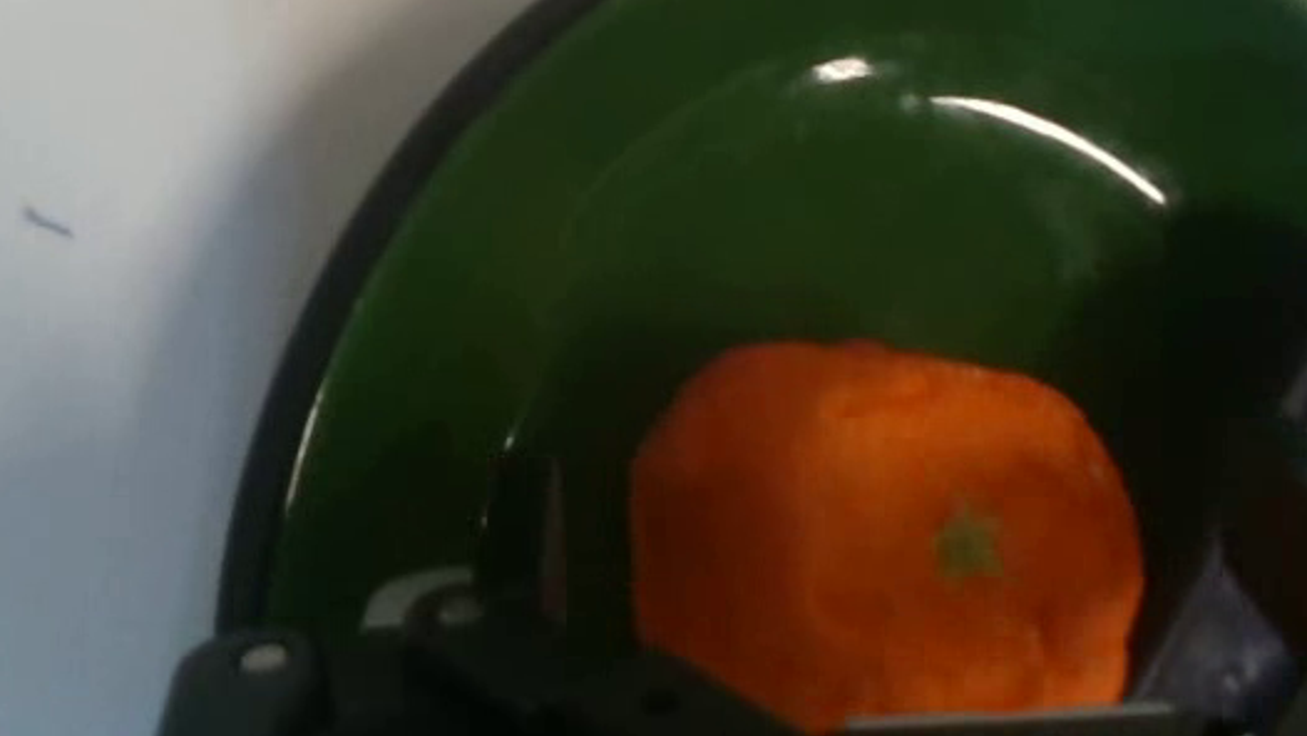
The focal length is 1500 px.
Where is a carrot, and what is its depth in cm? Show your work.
Location: (878, 533)
Endpoints: (629, 538), (1139, 538)
Span in the image = 1139 - 629 = 510 px
Actual span ≈ 6.5 cm
Depth = focal length × actual span / span in the image = 1500 × 6.5 / 510 = 19.1 cm
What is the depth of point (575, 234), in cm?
21.1
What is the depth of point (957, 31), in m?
0.234
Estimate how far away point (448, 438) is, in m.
0.200
